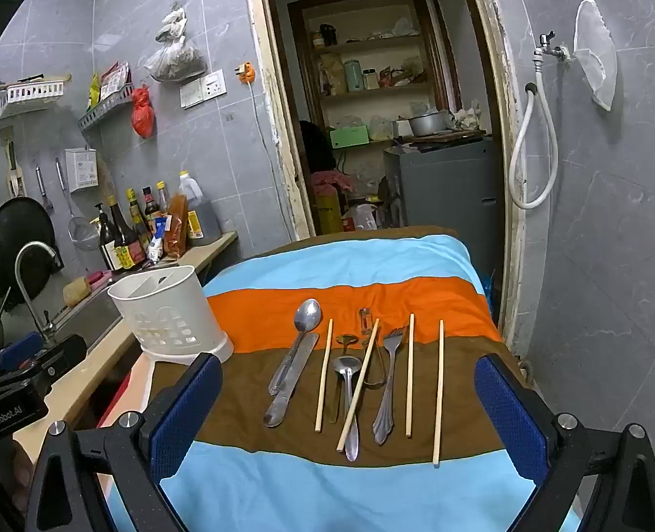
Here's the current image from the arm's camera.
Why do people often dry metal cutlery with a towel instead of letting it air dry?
Drying it by hand helps prevent water spots and rust.
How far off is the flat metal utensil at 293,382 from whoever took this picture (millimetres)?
359
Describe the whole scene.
Metal utensils and wooden chopsticks are laid out on a blue, orange and brown cloth, with black gripper jaws with blue pads on both sides. To the left is a sink with a white plastic basket, bottles and hanging kitchen tools against grey tiles. A doorway at the back shows shelves holding jars and a metal pot, and a white hose hangs on the right wall.
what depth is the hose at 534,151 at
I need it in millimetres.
1017
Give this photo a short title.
Cutlery on a striped cloth
